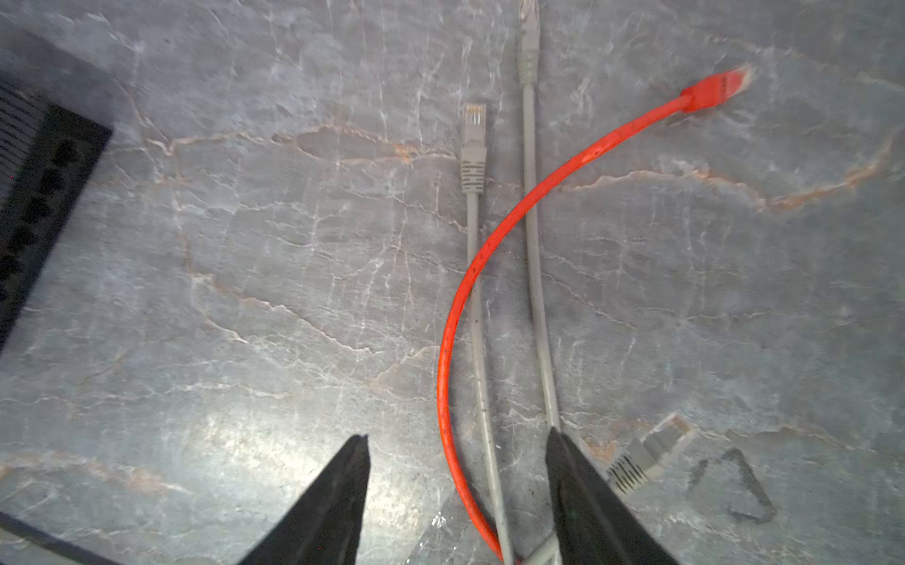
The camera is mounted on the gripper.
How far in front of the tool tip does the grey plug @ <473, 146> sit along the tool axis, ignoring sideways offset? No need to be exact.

Approx. 4 inches

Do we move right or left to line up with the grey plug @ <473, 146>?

Right

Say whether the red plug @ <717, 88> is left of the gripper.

No

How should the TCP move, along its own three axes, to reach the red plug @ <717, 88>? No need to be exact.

Right 5 inches, up 4 inches, forward 5 inches

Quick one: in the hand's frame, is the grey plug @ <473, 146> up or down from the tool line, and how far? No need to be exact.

Up 3 inches

